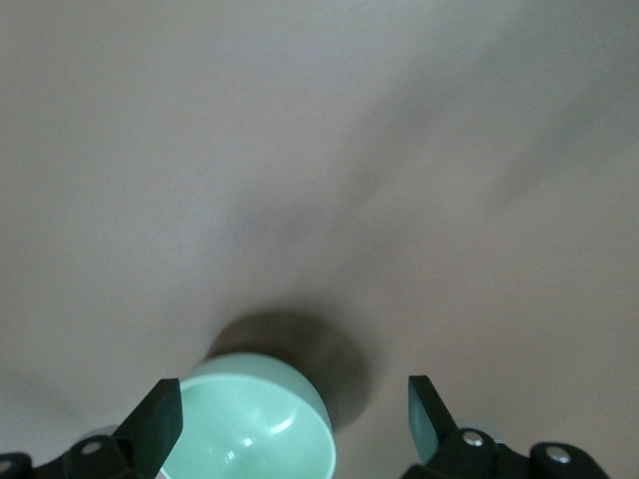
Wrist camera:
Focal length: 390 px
Give the pixel coordinates of a green bowl. Answer: (262, 429)
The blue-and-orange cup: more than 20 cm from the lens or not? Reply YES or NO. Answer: Not in frame.
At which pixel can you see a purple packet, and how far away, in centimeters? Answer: Not in frame.
